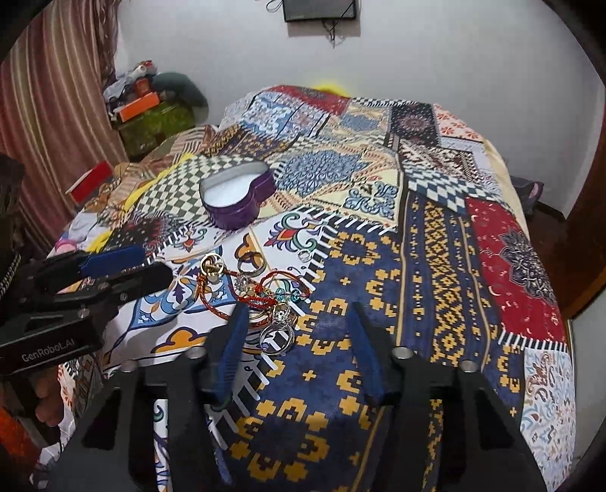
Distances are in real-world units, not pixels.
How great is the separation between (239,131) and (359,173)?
1.179ft

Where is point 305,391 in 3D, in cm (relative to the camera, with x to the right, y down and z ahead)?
(0.5, 6.7, 9.6)

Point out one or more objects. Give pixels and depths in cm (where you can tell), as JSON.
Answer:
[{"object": "striped curtain", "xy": [49, 95]}, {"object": "patterned bedspread", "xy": [436, 242], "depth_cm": 19.6}, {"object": "silver ring", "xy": [277, 337]}]

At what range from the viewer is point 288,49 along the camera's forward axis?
3.320ft

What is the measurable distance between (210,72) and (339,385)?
6.003 feet

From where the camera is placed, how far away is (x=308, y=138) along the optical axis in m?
0.508

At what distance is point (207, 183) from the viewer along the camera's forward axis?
301 millimetres

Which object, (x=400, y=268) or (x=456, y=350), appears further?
(x=400, y=268)

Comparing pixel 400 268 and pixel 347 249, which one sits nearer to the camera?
pixel 400 268

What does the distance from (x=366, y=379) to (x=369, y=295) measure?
0.078 metres

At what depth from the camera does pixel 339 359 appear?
0.357ft

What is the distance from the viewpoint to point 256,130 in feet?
1.682

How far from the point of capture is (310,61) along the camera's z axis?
41.22 inches

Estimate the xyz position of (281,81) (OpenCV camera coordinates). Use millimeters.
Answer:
(-85, -1061, 1195)

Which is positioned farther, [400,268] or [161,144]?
[161,144]

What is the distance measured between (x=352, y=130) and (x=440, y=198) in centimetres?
40.6

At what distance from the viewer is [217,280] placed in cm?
17.3

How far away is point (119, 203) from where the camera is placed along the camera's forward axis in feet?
2.099
